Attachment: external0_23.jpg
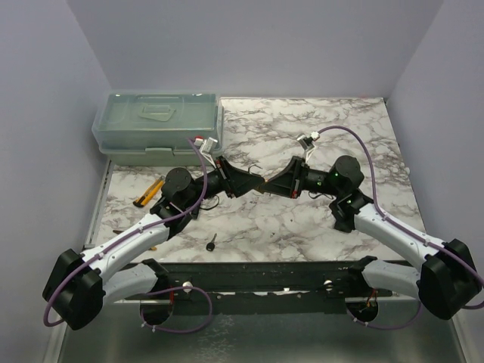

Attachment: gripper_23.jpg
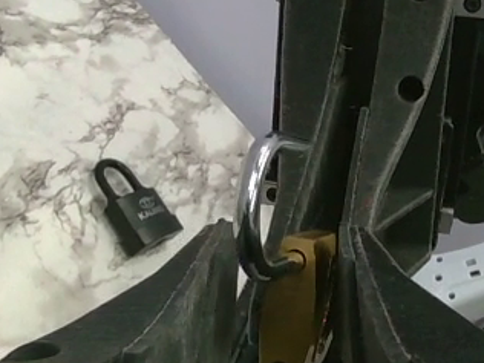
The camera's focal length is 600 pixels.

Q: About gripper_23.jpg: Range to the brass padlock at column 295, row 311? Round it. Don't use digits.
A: fourteen centimetres
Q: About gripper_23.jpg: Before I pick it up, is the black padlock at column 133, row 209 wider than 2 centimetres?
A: yes
